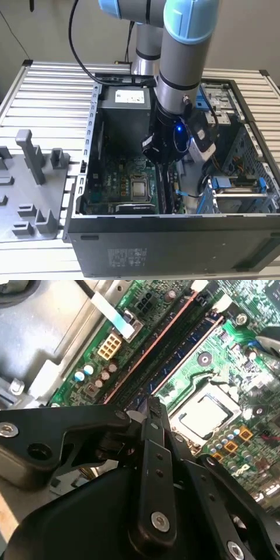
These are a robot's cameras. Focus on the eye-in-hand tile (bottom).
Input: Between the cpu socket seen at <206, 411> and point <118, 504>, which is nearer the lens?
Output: point <118, 504>
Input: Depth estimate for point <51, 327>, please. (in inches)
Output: 8 in
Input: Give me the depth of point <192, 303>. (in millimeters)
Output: 160 mm
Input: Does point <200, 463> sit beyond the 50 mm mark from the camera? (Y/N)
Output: Y
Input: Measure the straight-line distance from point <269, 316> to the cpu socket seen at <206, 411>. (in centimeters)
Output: 9 cm
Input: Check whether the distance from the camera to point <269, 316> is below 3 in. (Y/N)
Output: N
